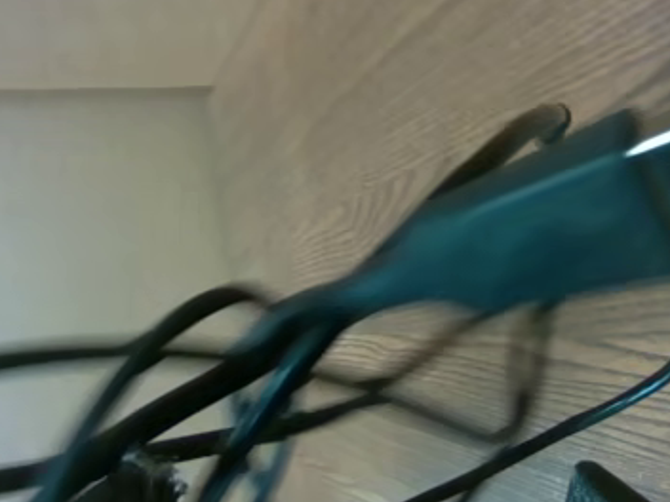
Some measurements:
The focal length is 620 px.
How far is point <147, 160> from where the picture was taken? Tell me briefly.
That's 990 millimetres.
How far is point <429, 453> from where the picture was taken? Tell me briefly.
That's 484 millimetres.
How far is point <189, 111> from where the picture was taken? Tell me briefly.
That's 1024 millimetres.
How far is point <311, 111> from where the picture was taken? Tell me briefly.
That's 605 millimetres.
